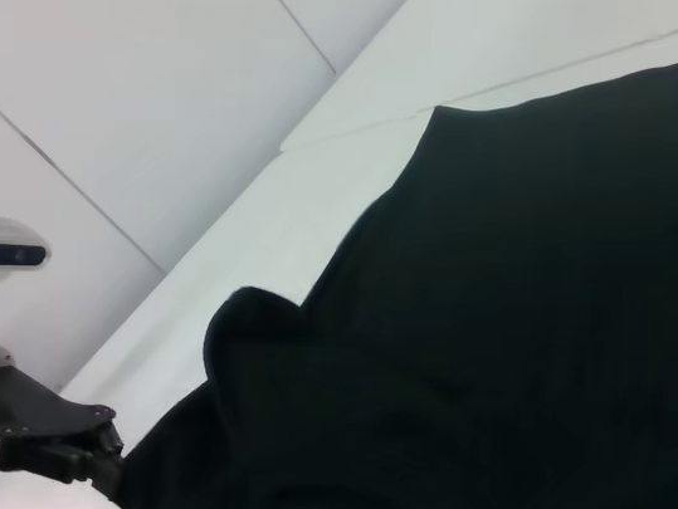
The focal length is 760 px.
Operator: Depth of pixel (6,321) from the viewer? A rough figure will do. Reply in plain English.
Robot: 901 millimetres, roughly.
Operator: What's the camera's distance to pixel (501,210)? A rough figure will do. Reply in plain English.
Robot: Estimated at 511 millimetres.
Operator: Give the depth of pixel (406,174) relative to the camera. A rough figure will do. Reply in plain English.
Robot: Roughly 642 millimetres from the viewpoint.
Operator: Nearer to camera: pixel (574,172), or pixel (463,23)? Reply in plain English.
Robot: Pixel (574,172), it seems.
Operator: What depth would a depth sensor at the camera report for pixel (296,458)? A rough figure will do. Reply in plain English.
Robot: Pixel (296,458) sits about 438 millimetres away.
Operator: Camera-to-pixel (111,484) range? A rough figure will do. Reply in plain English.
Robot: Pixel (111,484) sits about 499 millimetres away.
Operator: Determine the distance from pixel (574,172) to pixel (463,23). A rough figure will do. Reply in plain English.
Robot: I'd say 473 millimetres.
